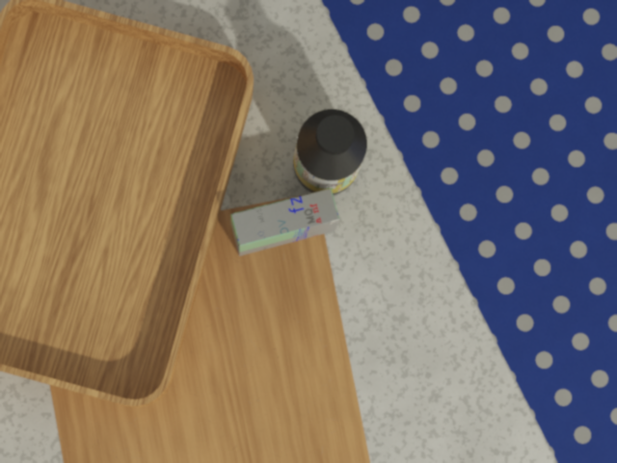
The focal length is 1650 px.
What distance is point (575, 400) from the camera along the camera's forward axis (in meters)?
2.092

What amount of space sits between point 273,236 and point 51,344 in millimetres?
217

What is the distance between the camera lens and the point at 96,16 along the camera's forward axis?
141.7cm

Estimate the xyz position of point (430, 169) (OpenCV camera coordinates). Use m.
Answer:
(0.157, -0.080, 2.123)

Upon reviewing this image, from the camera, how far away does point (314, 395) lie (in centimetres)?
142.4

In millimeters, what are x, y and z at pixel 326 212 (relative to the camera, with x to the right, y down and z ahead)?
(15, -16, 1376)

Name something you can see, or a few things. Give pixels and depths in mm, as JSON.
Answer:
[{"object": "box", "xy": [284, 222], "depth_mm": 1373}]

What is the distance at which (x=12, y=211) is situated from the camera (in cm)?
143.1

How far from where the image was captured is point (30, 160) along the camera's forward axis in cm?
143.8

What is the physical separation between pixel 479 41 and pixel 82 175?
848 millimetres

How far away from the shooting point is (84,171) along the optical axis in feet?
4.719

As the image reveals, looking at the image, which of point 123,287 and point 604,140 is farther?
point 604,140

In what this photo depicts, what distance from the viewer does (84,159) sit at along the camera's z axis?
1.440 m

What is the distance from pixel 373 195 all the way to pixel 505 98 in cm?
73.0

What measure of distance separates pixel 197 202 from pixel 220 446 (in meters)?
0.212

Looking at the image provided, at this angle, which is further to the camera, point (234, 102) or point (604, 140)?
point (604, 140)

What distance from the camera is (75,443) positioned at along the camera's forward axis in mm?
1410
